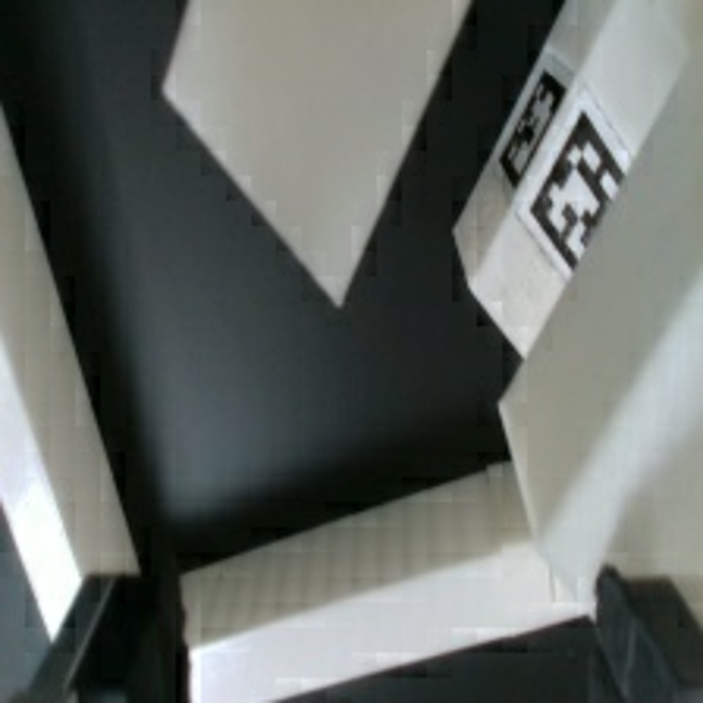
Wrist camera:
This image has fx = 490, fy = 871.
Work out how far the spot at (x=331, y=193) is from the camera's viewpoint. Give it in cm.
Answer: 7.0 cm
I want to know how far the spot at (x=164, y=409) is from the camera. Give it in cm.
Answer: 19.6 cm
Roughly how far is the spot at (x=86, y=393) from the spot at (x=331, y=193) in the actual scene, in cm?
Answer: 15.7 cm
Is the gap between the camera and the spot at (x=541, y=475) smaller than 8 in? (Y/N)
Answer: Y
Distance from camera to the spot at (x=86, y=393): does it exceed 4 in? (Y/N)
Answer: Y
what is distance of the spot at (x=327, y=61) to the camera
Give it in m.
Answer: 0.066 m
